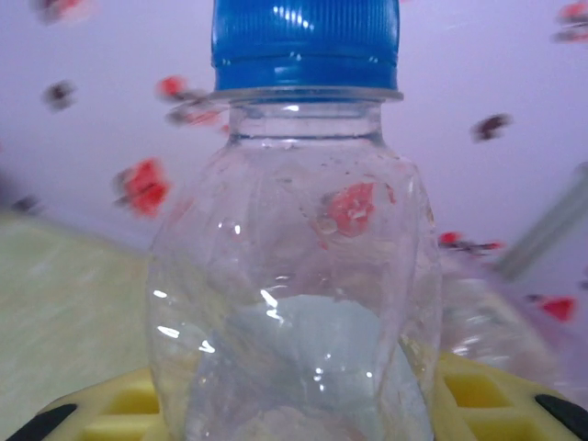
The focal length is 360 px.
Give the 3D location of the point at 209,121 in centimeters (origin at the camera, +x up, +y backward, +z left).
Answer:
(14.1, -50.8, 12.5)

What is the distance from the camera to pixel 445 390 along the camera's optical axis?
6.5cm

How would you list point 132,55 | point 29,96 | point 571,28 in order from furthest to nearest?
point 29,96 → point 132,55 → point 571,28

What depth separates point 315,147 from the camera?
9.2cm

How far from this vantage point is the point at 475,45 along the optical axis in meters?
0.42

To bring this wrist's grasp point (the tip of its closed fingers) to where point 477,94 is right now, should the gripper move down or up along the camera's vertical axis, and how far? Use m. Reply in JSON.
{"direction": "up", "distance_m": 0.197}

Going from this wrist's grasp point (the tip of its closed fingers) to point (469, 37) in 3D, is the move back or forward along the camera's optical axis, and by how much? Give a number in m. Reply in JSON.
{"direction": "forward", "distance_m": 0.320}

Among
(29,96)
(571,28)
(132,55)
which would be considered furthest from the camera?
(29,96)

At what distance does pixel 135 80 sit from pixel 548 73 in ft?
1.72

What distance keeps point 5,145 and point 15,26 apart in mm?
196

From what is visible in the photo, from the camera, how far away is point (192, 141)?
20.81 inches

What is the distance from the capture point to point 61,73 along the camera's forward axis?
490mm

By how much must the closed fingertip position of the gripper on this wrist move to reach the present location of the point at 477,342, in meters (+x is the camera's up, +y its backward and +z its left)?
(-0.102, -0.314, -0.205)

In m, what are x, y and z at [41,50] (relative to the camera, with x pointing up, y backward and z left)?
(0.228, -0.475, 0.342)

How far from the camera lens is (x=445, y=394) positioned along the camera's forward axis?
0.06 metres

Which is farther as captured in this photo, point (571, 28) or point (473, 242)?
point (473, 242)

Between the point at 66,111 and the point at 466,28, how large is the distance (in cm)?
55.0

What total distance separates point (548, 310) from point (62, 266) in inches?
28.65

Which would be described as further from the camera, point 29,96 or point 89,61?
point 29,96

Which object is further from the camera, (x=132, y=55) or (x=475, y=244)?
(x=475, y=244)

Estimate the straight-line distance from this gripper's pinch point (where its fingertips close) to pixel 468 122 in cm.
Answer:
46.9

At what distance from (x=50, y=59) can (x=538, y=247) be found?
29.48 inches

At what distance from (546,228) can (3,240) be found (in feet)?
2.72

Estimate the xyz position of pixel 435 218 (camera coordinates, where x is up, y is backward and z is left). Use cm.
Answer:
(0.5, -56.0, -21.9)

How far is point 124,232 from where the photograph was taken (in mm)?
645

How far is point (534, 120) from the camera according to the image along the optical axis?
1.502ft

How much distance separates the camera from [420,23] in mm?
410
